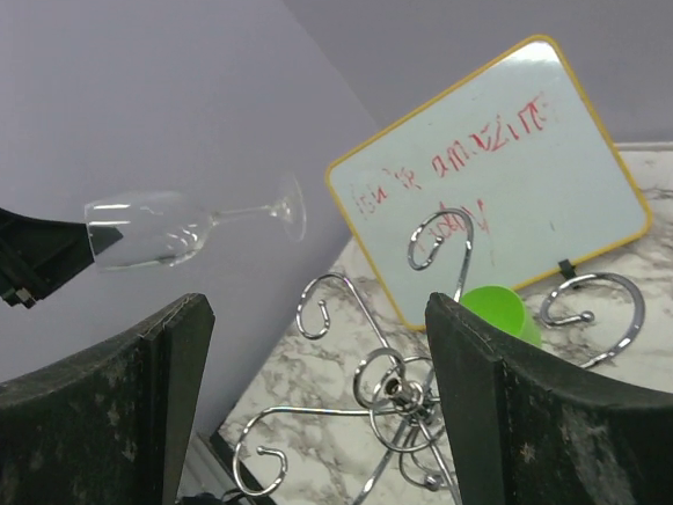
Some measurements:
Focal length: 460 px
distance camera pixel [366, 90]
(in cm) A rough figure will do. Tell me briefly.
Pixel [366, 90] lies at roughly 94 centimetres from the camera.
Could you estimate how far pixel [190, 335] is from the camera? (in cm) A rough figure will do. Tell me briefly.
Pixel [190, 335] sits 13 centimetres from the camera.
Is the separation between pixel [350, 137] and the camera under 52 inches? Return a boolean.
True
